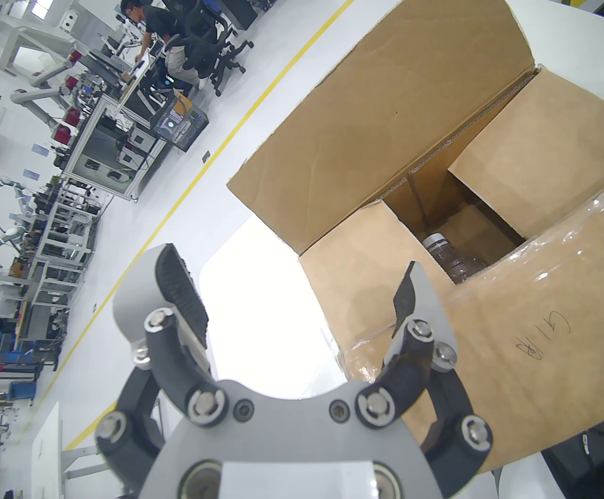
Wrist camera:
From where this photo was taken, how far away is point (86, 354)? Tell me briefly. About 2.76 metres from the camera.
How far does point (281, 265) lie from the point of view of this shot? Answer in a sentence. It's about 0.51 metres away.
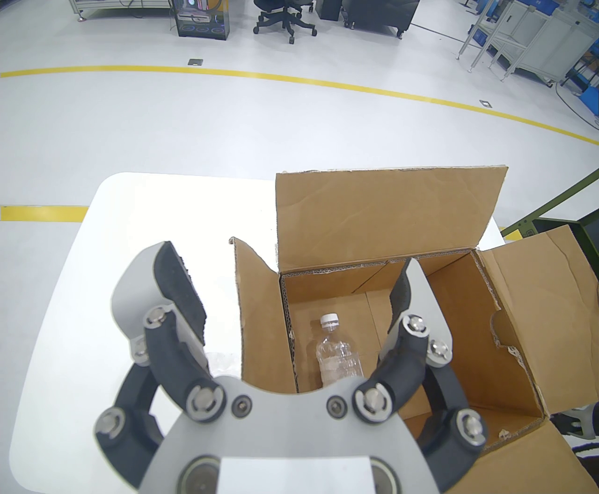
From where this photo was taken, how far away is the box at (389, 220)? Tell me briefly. About 0.27 metres from the camera.
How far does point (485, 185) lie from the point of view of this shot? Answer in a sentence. It's about 0.27 metres away.
